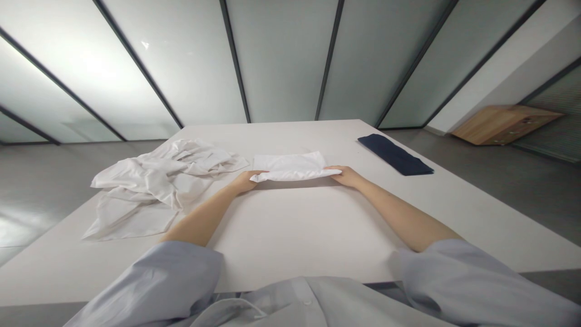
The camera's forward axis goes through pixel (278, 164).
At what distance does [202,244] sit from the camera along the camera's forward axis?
30.9 cm

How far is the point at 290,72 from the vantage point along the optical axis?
1.62m

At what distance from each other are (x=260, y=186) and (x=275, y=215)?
132 millimetres

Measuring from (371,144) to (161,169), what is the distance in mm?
840

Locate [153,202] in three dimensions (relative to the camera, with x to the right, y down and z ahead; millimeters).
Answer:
(-375, 153, 424)

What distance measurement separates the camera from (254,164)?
56.1cm

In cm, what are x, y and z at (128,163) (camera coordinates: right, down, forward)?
(-50.0, -0.4, 47.2)

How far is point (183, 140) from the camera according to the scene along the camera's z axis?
0.59 m

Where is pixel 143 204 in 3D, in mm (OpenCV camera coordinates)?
(-396, 157, 414)

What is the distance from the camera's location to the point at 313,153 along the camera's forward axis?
1.894 ft

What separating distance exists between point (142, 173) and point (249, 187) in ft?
1.06

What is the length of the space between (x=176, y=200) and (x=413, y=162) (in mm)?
833

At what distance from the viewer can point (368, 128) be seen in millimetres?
851

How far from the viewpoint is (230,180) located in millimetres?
507

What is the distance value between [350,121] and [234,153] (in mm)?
813

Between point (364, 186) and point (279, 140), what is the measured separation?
0.50 metres

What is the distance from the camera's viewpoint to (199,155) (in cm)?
55.0

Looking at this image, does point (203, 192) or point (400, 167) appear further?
point (400, 167)

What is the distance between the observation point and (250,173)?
1.437 feet
